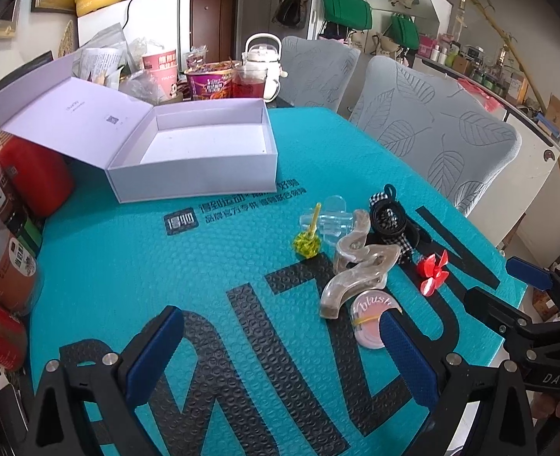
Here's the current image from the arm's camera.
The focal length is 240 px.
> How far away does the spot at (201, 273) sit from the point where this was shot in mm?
About 219mm.
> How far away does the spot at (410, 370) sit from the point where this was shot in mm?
About 69mm.
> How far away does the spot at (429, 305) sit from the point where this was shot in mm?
About 211mm.
